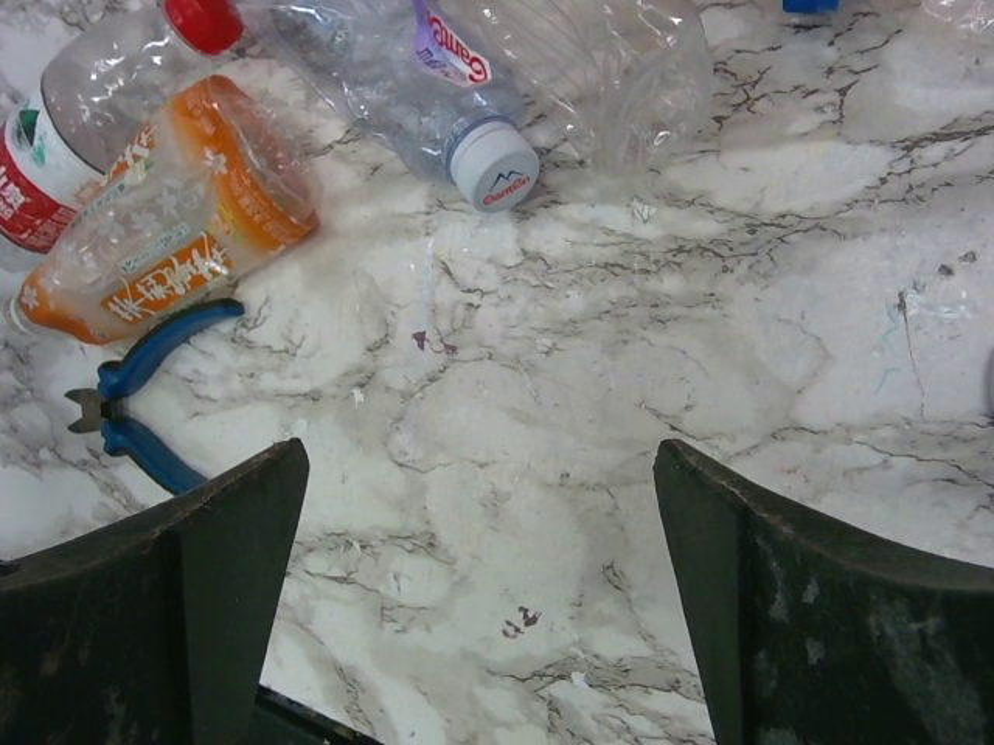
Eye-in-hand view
(1) Is the pliers leftwards compared to the claw? Return JSON.
Solution: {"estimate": true}
(2) Check whether the bottle at (118, 70) sits less than 0.1 metres away from the jaw tips. Return JSON.
Solution: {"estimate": false}
(3) How far forward of the tool tip is the pliers, along the tool axis? [meters] Return JSON.
Solution: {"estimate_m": 0.145}
